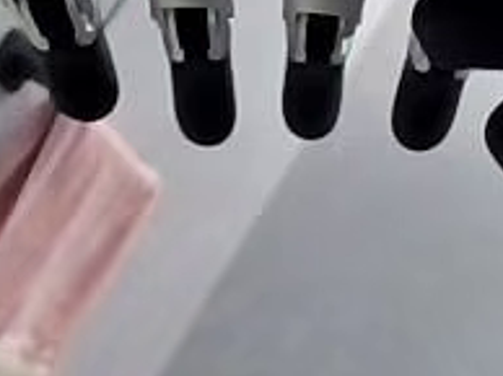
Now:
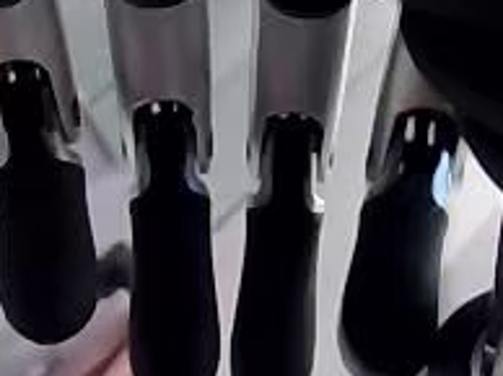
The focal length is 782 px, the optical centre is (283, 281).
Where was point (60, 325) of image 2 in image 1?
moved
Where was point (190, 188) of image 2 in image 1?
moved
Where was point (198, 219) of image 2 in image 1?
moved
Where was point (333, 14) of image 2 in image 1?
on the gripper
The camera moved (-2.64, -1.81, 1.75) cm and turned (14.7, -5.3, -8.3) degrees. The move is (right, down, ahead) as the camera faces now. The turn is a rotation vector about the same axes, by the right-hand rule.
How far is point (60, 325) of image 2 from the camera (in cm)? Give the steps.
In image 1: it moved, so can't triangulate
Depth ~ 15.4 cm
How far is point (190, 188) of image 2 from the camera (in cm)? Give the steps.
In image 1: it moved, so can't triangulate
Depth ~ 15.2 cm
